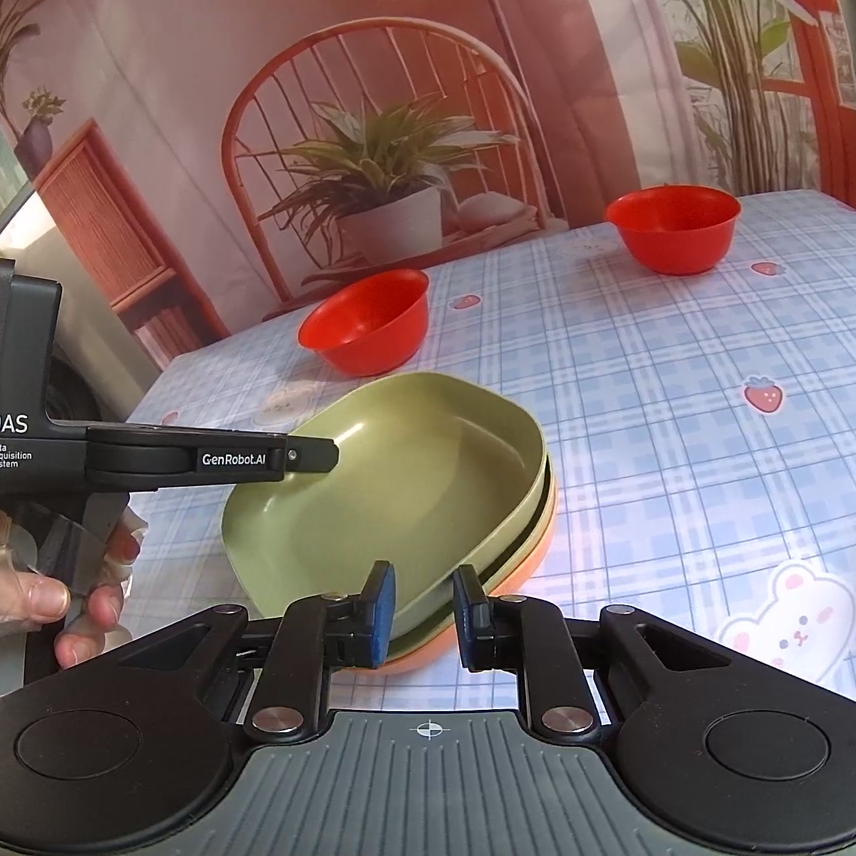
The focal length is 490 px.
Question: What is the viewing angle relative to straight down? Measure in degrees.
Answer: 52

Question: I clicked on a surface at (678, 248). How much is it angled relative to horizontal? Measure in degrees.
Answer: 67

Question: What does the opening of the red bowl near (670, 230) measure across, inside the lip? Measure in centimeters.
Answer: 11.0

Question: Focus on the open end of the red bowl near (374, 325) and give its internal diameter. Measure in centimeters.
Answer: 10.5

